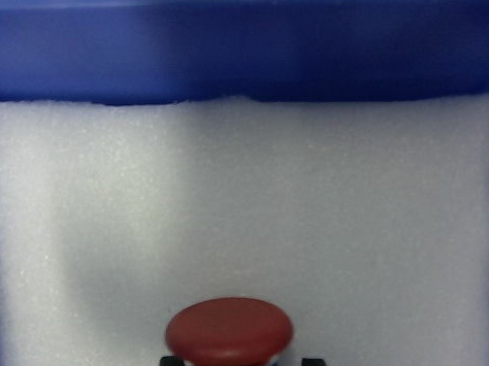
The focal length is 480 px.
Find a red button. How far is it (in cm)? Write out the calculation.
Pixel: (228, 335)
Edges: (166, 335), (292, 335)
Size in the image = 292 - 166 = 126 px
Physical size ≈ 3.8 cm
Distance from the camera = focal length * physical size / size in the image = 480 * 3.8 / 126 = 14.5 cm
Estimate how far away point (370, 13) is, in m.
0.121
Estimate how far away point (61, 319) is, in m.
0.164
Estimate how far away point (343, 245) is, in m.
0.160
